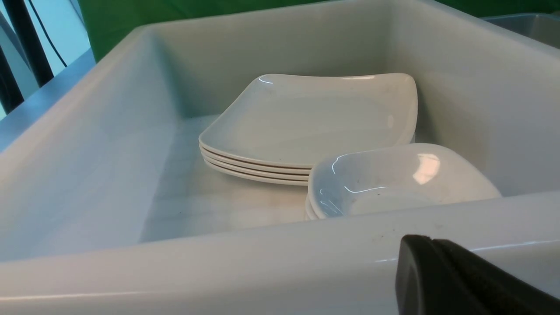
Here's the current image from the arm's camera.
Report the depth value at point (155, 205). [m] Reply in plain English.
The camera is separated from point (155, 205) by 0.430 m.
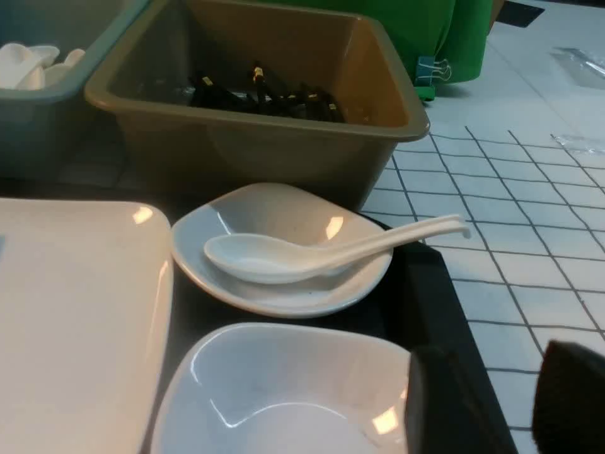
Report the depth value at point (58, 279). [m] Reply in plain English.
The camera is separated from point (58, 279) by 0.329 m.
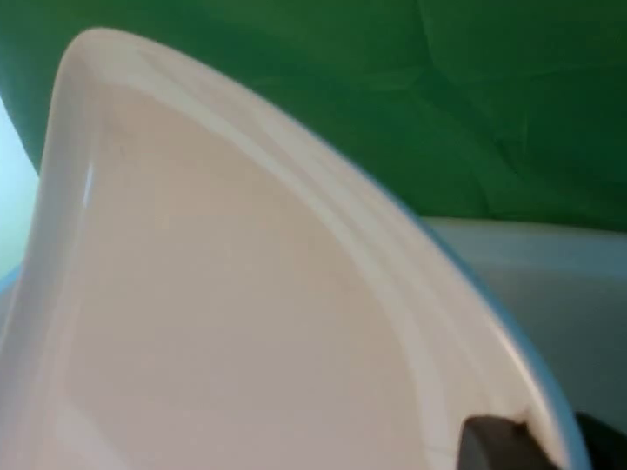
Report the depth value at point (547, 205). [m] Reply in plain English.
The camera is separated from point (547, 205) by 0.330 m.
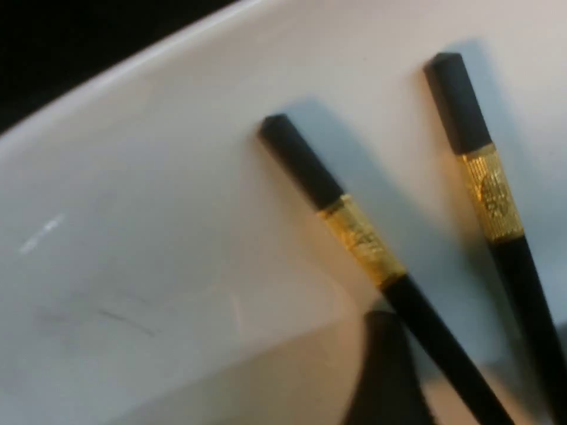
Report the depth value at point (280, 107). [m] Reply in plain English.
The camera is separated from point (280, 107) by 0.092 m.
